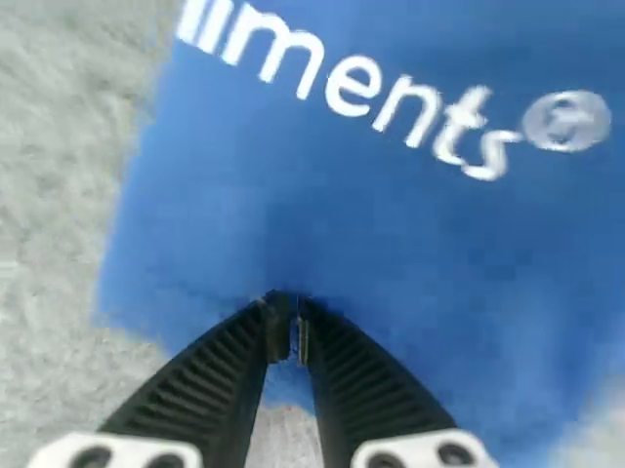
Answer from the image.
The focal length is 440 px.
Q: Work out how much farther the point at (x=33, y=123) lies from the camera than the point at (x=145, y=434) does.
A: 9.3 centimeters.
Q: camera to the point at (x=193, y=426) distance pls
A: 8.1 centimeters.
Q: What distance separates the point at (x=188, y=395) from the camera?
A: 8.9 centimeters, roughly.
